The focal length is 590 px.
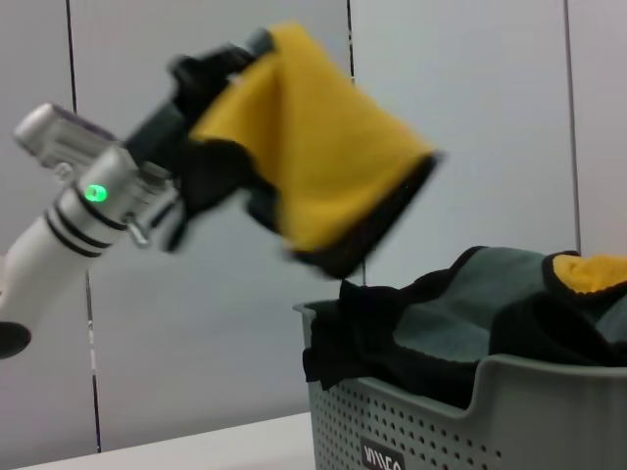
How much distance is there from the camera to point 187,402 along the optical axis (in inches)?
32.84

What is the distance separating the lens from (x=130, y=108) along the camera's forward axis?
0.78 meters

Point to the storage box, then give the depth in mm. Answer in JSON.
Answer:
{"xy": [441, 422], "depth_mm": 342}

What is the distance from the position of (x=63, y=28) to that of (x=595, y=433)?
0.73 m

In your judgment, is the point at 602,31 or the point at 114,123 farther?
the point at 114,123

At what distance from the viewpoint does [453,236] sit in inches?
29.70

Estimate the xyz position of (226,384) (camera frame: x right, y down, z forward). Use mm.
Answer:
(-134, 213, 855)

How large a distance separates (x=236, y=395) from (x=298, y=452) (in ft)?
0.48

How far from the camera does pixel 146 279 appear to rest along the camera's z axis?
80.1 centimetres

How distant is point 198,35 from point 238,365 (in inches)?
18.29

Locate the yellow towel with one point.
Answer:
(313, 147)

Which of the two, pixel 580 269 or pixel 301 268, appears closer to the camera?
pixel 580 269

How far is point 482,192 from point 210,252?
0.38 metres

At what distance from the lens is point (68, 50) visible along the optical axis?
2.443 feet

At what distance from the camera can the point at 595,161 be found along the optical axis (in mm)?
564

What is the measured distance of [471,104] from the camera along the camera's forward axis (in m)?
0.71

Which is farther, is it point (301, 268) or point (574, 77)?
point (301, 268)

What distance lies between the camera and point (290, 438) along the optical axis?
0.81 m

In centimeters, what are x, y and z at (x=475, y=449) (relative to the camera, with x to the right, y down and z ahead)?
(8.4, 11.5, 32.1)
